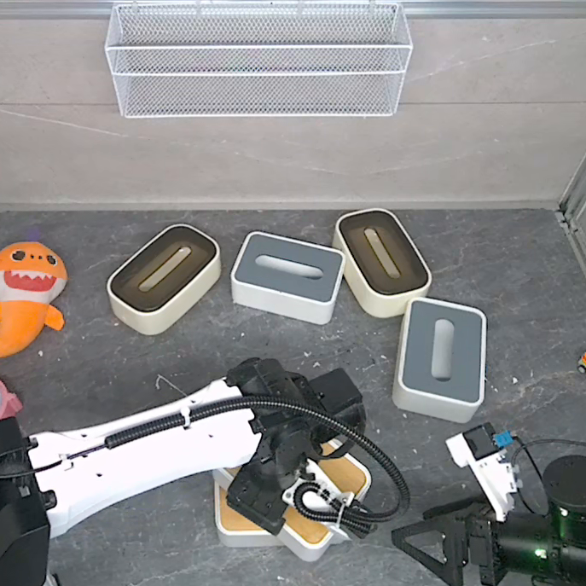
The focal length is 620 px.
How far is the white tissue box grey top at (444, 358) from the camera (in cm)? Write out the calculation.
Physical span ≈ 13.4 cm
Opposite edges: (399, 351), (488, 365)
Span in pixels = √((488 - 399)² + (365 - 351)²) = 90 px
Distance from the camera = focal length × physical span / span in pixels = 620 × 13.4 / 90 = 92.3 cm
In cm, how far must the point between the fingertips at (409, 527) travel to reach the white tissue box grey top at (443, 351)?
37.0
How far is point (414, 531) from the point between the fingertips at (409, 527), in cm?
6.1
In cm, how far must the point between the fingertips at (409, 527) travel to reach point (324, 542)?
10.2
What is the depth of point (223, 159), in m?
1.178
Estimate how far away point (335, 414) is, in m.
0.612
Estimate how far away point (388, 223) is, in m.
1.121
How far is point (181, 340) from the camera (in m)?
1.039
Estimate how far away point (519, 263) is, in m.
1.149
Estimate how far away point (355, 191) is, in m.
1.249
